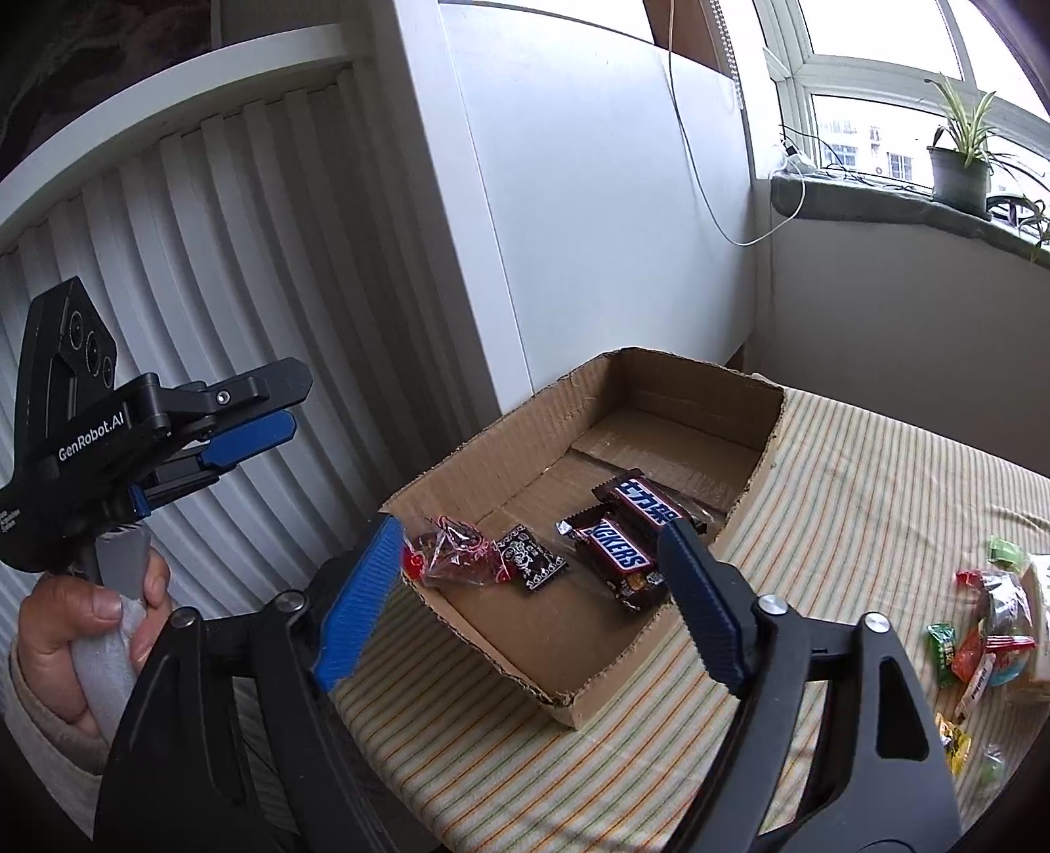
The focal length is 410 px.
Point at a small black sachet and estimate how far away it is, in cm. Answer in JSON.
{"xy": [530, 558], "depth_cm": 24.1}
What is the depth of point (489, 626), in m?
0.215
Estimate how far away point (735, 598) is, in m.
0.072
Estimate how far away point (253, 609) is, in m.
0.328
